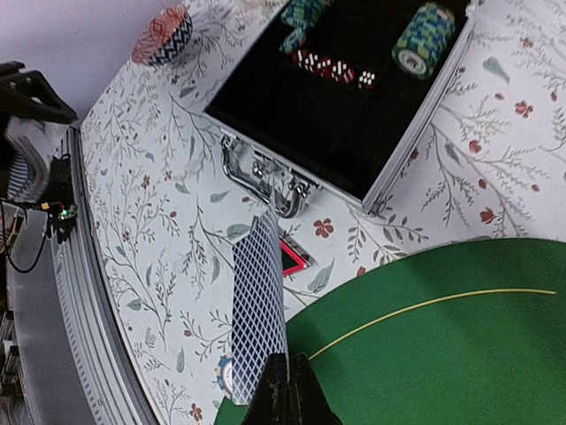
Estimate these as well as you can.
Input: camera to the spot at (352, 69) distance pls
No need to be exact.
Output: 0.24 meters
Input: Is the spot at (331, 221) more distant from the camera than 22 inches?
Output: nope
